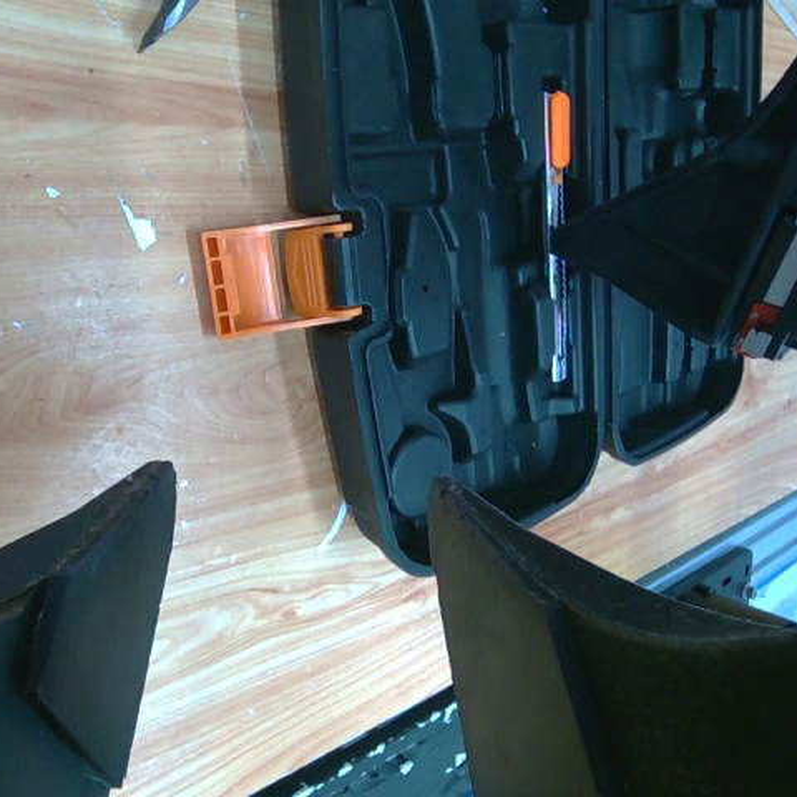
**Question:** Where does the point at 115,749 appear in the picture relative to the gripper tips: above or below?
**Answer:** The point at 115,749 appears below the gripper tips in the picture.

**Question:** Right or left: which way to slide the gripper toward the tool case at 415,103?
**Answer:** It's right for the tool case at 415,103.

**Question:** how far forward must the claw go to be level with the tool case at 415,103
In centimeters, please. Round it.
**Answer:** 15 centimeters.

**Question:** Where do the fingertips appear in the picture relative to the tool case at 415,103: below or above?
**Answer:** In the picture, the fingertips are below the tool case at 415,103.

